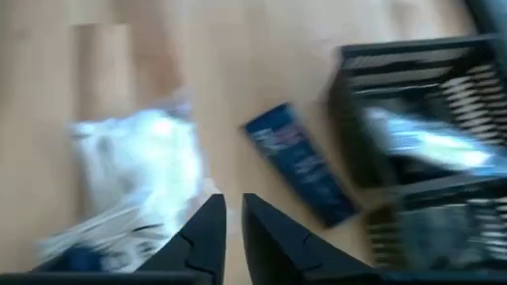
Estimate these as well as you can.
Q: On the horizontal interval spanning the centers of the navy tube and the white packet located at <146, 174>, which end, left or right, is the white packet located at <146, 174> at?
A: Left
Q: If the white packet located at <146, 174> is dragged toward the navy tube, which side of the white packet located at <146, 174> leads, left or right?
A: Right
